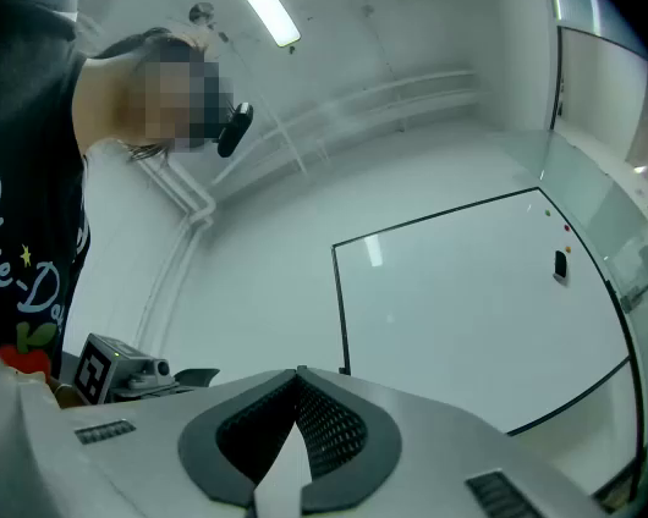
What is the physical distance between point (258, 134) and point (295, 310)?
1933 millimetres

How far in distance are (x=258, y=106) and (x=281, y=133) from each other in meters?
0.38

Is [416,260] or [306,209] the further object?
[306,209]

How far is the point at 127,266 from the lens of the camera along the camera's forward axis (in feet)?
3.29

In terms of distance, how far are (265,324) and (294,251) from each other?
1.978 ft

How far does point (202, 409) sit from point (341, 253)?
807mm

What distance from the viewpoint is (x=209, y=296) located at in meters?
1.48

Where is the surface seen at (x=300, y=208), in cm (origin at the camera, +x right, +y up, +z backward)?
(-22.2, 49.0, -174.0)

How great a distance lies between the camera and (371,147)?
1.96m

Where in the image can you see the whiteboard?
(468, 318)

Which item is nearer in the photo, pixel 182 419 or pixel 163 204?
pixel 182 419

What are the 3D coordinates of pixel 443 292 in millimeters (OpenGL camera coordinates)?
(418, -110, -594)

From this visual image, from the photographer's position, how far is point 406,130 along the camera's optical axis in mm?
1939

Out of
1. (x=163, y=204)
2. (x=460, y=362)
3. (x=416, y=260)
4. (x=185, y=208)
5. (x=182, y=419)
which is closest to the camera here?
(x=182, y=419)

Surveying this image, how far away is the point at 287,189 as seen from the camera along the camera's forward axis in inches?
80.51

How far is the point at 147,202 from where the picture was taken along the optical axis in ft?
4.30

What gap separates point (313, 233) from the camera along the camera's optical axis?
1.48 m

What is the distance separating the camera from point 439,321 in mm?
548
